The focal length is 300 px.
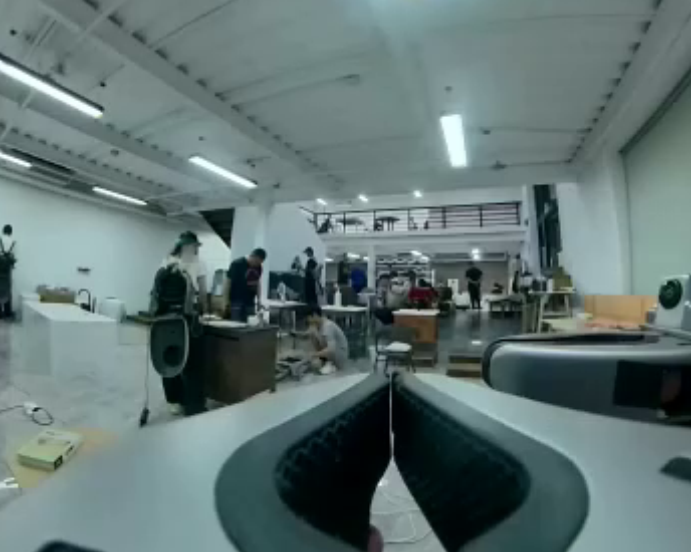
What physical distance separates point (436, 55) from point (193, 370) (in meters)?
3.20

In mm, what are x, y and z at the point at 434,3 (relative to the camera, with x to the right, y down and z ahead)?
(542, -1771, 1446)

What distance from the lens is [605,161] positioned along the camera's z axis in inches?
104.58

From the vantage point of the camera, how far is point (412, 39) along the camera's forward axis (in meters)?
1.81

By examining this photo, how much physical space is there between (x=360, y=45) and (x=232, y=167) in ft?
10.79

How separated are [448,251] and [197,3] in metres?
5.60

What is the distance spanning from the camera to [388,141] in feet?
11.86

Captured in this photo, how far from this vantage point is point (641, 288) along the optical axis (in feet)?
7.94

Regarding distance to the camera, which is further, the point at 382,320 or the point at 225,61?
the point at 382,320

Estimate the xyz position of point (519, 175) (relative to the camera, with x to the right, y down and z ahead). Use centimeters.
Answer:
(261.7, -147.3, 396.5)

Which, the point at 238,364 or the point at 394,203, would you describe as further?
the point at 394,203

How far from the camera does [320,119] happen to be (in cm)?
317.3

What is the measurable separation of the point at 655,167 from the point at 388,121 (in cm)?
290.0

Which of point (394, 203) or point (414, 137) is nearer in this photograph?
point (414, 137)

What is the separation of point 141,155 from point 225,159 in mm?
1267

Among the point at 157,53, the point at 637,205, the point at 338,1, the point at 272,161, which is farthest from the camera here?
the point at 272,161

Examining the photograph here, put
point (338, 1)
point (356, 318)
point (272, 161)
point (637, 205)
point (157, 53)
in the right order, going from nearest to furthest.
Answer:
1. point (338, 1)
2. point (157, 53)
3. point (637, 205)
4. point (272, 161)
5. point (356, 318)

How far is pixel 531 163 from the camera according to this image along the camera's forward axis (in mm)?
3860

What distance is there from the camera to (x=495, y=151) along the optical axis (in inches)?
141.73

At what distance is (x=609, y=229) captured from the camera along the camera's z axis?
278.5 cm

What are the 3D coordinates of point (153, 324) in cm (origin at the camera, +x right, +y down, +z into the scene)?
(-151.3, 41.3, 228.7)

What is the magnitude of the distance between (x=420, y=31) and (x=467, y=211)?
14.464 ft

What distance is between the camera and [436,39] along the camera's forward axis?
5.843 ft
